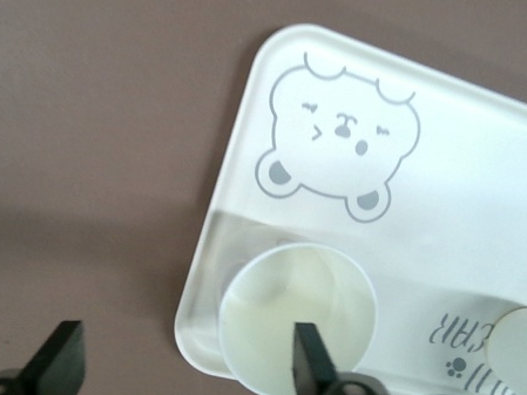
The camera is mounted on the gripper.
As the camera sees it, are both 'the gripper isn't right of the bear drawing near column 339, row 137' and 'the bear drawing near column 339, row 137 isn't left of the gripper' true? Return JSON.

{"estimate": "yes"}

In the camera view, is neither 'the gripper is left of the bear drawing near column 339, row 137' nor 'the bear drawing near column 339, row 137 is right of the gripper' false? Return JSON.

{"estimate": "yes"}

